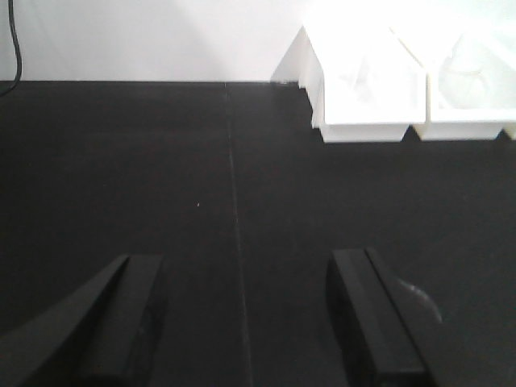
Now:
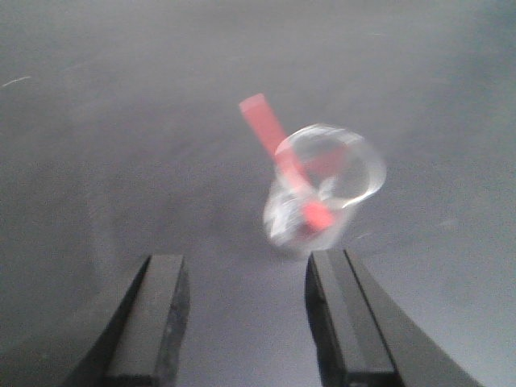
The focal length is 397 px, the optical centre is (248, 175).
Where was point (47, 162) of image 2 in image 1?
[215, 259]
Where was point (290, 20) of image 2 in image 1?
[397, 175]
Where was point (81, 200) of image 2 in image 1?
[232, 291]
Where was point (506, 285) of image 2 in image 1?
out of view
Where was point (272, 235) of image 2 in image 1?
hidden
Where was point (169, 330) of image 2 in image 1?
on the gripper
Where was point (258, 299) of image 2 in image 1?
out of view
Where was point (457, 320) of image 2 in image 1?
out of view
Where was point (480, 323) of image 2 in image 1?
out of view
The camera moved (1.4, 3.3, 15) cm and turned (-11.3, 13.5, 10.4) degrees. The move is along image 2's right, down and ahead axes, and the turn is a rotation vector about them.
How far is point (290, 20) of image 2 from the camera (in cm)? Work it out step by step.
Match in image 1: (397, 175)
Lens distortion: small
With the camera's turn undone = (397, 175) rotated by (11.3, -13.5, -10.4) degrees = (290, 80)
Shift in y = 80 - 20 = 60 px
Pixels from centre = 80 - 175 = -95 px
Depth = (focal length * move down - pixels from centre * move ahead) / shift = (397 * 3.3 - (-95) * 15) / 60 = (1310.1 - (-1425)) / 60 = 2735.1 / 60 = 45.6 cm
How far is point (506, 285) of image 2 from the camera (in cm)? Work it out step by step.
Match in image 1: out of view, so can't triangulate
Depth by eye ~ 27.8 cm
